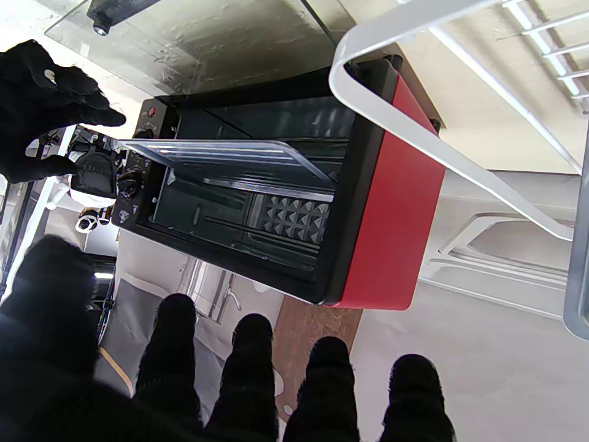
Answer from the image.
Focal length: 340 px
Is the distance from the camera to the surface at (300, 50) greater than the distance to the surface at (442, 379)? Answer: Nope
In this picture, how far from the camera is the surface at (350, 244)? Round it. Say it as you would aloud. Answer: Twenty-two centimetres
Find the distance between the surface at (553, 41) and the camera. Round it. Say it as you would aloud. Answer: Twenty-two centimetres
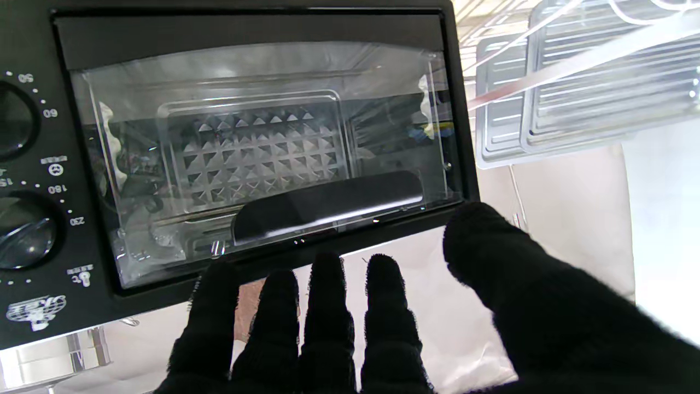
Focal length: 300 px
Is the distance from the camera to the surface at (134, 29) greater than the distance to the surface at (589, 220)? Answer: Nope
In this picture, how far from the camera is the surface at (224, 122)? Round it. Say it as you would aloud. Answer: Eighteen centimetres
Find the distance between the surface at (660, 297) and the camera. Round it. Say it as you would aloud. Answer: Seventy-two centimetres
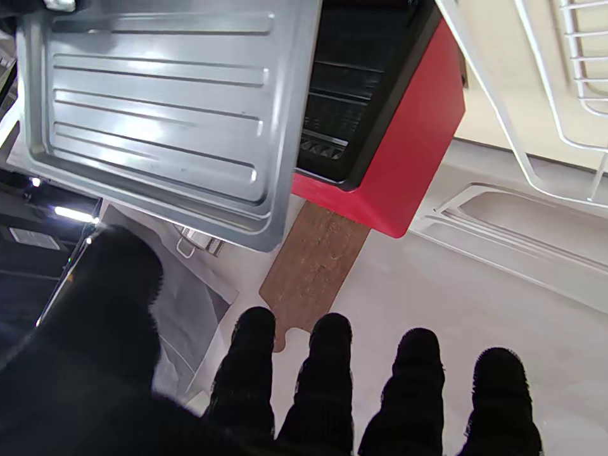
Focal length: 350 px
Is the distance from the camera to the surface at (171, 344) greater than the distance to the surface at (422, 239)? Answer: Yep
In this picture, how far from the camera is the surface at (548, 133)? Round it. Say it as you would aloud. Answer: Forty centimetres
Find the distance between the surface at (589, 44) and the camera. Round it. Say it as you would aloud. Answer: Twenty-six centimetres
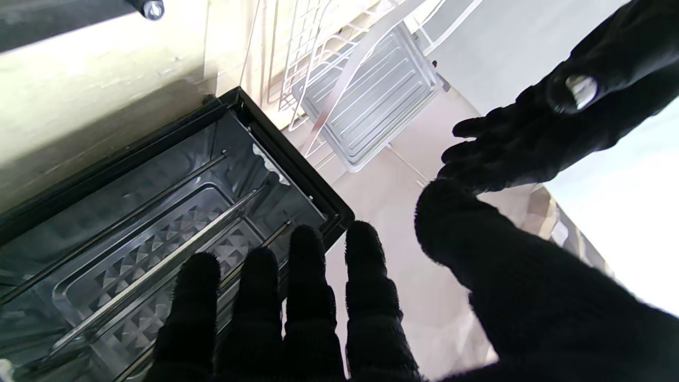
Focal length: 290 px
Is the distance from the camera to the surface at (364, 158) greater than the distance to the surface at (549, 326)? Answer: Yep
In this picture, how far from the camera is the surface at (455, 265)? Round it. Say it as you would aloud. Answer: Seven centimetres
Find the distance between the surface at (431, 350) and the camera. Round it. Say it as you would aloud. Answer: Fifty-seven centimetres
